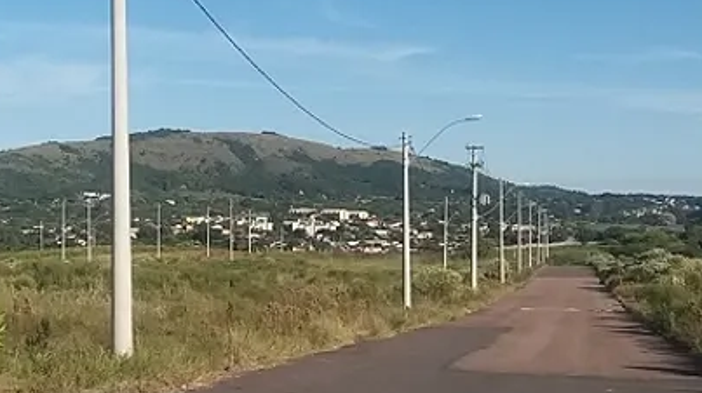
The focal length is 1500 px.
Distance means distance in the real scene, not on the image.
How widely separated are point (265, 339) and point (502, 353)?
579 centimetres

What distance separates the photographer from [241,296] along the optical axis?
1763 inches

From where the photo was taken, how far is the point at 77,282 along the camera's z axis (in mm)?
52511

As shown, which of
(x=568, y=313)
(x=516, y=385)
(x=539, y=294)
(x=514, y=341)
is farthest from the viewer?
(x=539, y=294)

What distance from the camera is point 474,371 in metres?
27.1

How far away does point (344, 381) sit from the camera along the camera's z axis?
23987 mm

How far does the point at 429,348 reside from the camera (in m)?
34.0

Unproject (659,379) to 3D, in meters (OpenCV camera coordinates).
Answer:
(5.22, 3.13, 25.76)

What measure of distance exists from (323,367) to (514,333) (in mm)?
15492

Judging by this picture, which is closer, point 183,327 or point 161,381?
point 161,381

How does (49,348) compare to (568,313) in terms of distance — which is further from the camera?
(568,313)

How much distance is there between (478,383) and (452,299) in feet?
120

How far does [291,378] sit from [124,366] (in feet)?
13.2

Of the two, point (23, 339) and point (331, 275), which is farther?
point (331, 275)

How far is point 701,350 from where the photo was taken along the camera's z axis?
109 feet

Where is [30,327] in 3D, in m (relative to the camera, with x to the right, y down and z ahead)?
(-5.66, 2.32, 26.07)

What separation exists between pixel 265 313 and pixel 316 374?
367 inches

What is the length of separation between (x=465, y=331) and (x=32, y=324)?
61.8 feet

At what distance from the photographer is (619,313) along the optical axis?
5678 centimetres

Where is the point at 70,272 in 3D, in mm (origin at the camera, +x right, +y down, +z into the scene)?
(-11154, 3010, 58894)

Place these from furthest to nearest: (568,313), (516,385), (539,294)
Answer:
(539,294), (568,313), (516,385)

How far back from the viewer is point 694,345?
34830 millimetres

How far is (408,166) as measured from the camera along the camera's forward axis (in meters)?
52.0
